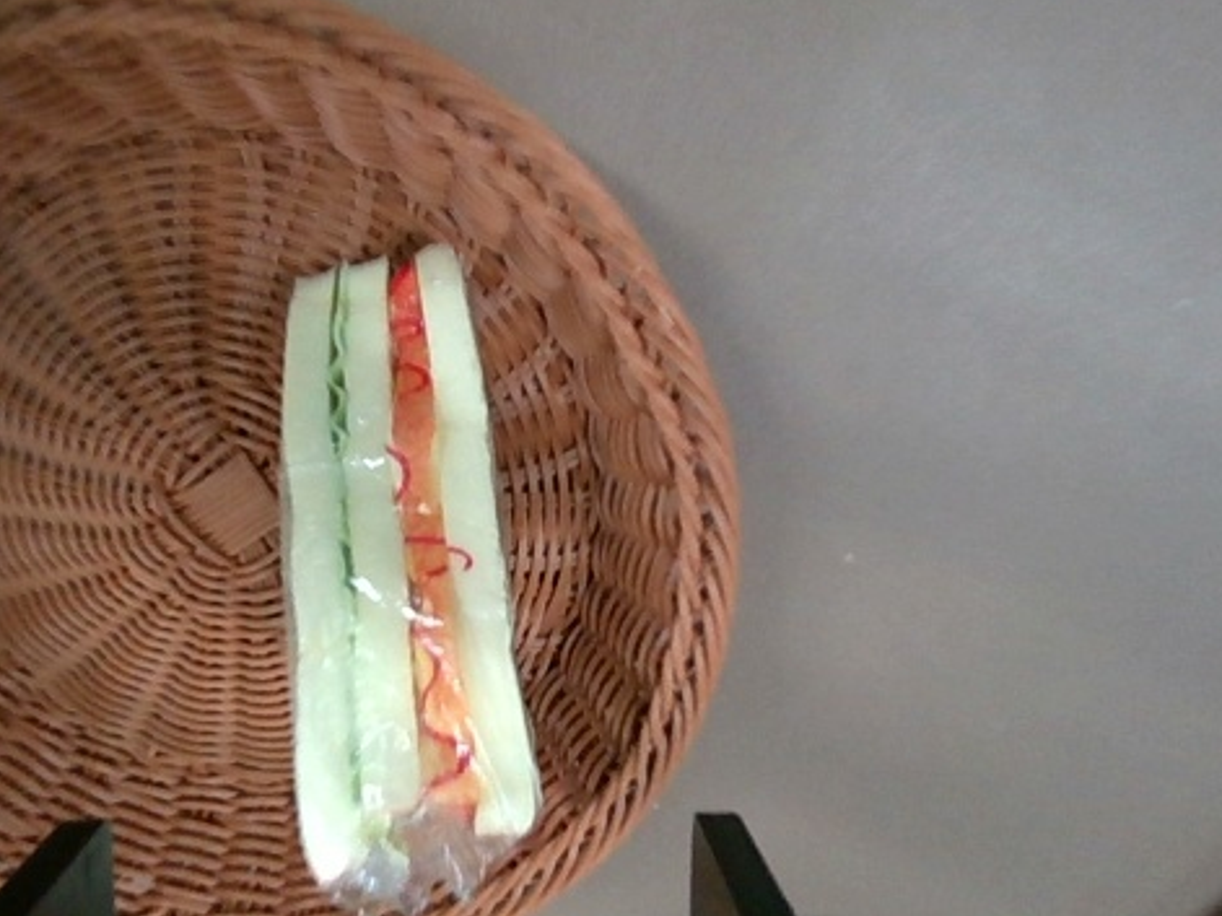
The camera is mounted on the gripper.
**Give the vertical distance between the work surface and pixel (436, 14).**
0.000 meters.

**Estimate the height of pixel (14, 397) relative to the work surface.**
0.015 meters.

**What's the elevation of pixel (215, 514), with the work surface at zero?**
0.020 meters.

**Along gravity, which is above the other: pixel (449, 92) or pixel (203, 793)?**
Pixel (449, 92).

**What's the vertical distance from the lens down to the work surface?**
0.294 meters.

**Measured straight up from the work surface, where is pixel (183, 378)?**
0.017 meters.

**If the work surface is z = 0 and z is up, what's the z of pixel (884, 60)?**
0.000 meters.

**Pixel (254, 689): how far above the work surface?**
0.018 meters.

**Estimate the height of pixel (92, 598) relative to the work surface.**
0.017 meters.

